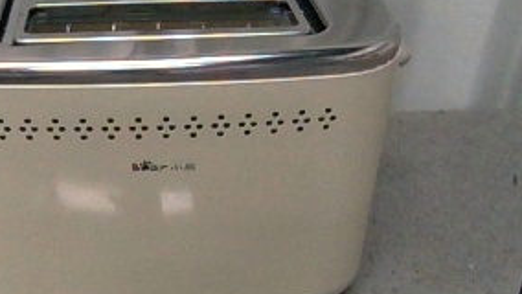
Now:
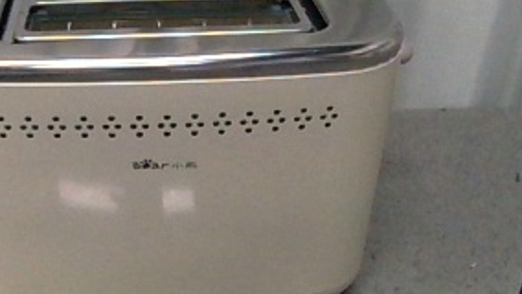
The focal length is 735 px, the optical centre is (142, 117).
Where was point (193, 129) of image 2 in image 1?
[192, 131]
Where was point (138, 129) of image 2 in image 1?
[137, 131]
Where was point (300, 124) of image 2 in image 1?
[298, 126]
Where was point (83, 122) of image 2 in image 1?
[82, 124]
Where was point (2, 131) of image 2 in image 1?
[2, 133]
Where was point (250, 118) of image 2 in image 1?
[249, 120]
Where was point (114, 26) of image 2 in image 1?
[114, 28]
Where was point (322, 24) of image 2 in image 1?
[320, 27]
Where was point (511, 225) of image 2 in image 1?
[509, 226]
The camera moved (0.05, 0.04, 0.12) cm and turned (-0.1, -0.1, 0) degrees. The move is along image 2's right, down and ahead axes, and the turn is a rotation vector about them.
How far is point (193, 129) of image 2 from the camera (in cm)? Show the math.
Same point in image 1: (192, 131)
Lens distortion: small
Without the rotation = (192, 131) rotated by (0.1, 0.1, 0) degrees = (193, 130)
Parallax in y = 130 - 129 = 1 px, too small to triangulate
Depth ≈ 35.9 cm
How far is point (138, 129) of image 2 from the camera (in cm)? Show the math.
Same point in image 1: (137, 131)
Lens distortion: small
Without the rotation = (137, 131) rotated by (0.1, 0.1, 0) degrees = (138, 130)
Parallax in y = 130 - 129 = 1 px, too small to triangulate
Depth ≈ 35.7 cm
